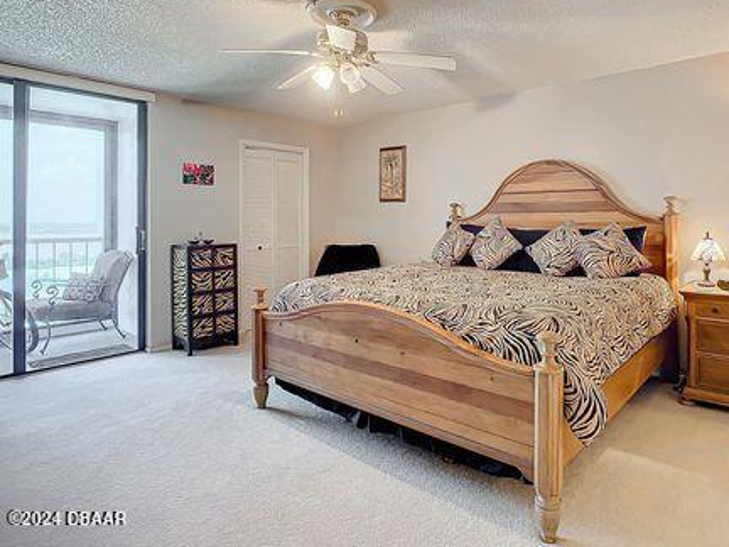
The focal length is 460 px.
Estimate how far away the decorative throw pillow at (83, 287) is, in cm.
396.9
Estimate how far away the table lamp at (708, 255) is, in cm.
317.0
